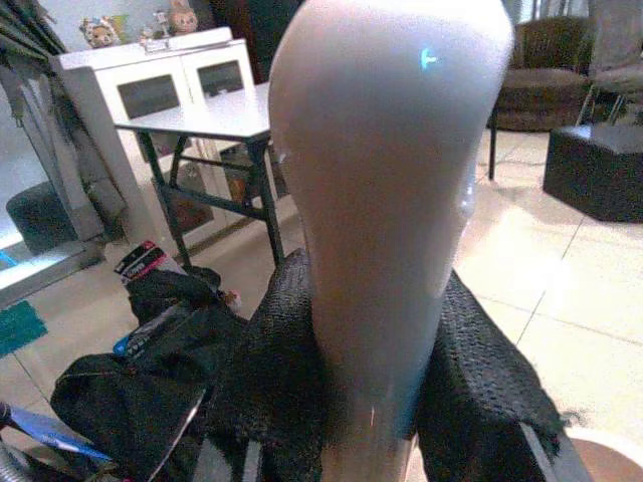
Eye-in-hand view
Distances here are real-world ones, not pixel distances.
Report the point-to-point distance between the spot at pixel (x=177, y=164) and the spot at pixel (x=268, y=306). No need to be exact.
~129 cm
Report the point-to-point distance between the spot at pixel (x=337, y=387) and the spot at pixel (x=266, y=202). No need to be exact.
~92 cm
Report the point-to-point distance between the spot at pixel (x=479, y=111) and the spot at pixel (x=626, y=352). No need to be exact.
~124 cm
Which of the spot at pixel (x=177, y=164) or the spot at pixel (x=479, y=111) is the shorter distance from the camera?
The spot at pixel (x=479, y=111)
